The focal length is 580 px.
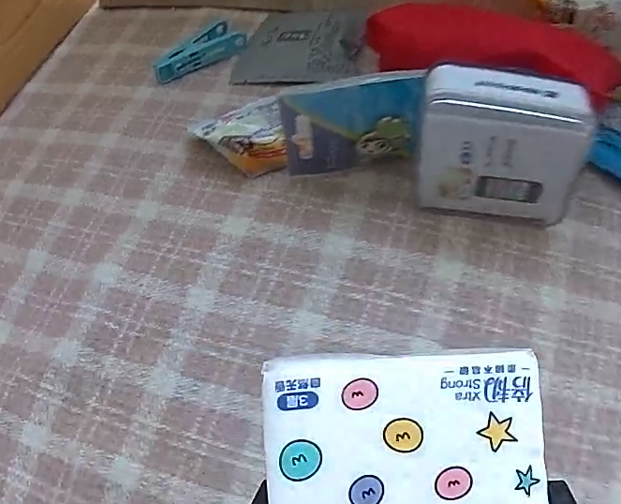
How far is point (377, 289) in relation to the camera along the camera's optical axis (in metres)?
0.235

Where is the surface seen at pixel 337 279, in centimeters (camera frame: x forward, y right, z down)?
(24.0, 1.1, 1.1)

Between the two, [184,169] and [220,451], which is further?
[184,169]

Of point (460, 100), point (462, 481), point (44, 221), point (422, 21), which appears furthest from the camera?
point (44, 221)

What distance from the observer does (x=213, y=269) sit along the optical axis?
24.9 cm

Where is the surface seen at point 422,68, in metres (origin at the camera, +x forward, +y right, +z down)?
(0.242, 0.046, -0.082)

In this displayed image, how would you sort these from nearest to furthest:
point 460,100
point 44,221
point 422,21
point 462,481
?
1. point 462,481
2. point 460,100
3. point 422,21
4. point 44,221

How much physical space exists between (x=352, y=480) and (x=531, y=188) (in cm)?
17.5

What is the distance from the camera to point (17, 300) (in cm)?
25.4

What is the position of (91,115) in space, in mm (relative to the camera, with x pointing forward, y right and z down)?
(320, -131, -83)

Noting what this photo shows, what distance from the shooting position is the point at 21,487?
0.203m

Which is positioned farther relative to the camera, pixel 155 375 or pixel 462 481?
pixel 155 375

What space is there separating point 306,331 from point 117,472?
95mm

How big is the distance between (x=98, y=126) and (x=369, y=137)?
0.163 meters

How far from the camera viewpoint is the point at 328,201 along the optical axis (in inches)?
10.34

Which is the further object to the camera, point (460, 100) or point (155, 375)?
point (155, 375)

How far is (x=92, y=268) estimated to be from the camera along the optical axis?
25.7 centimetres

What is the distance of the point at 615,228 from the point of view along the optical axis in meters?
0.241

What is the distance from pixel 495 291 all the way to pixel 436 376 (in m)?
0.144

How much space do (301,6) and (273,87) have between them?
0.248 ft

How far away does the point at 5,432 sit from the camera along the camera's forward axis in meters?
0.217

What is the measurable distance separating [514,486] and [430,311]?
0.470 feet

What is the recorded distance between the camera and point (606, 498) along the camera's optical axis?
17.6cm
